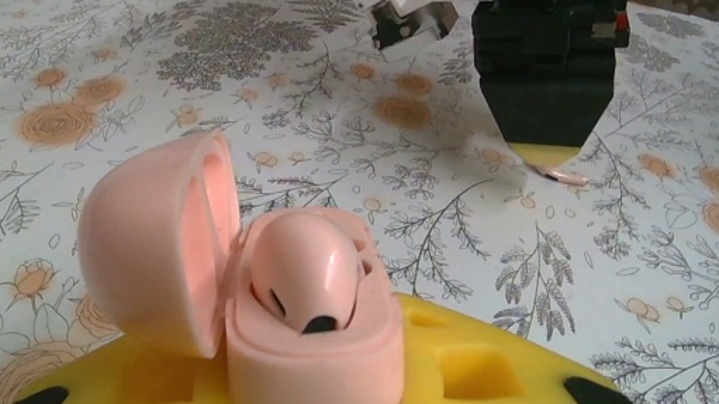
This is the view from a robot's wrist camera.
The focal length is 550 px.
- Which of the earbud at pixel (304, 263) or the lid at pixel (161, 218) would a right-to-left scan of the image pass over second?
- The lid
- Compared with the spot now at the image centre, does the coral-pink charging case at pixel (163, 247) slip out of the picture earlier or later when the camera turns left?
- Later
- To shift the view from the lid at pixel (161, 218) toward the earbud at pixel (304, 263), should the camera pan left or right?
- Right
